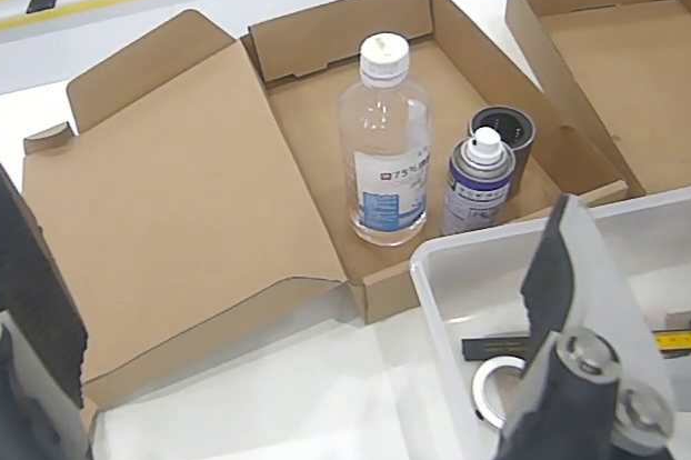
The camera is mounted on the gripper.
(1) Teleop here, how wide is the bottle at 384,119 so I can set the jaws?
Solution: 60 mm
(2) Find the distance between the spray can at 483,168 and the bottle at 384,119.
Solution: 78 mm
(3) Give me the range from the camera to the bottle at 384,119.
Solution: 351 mm
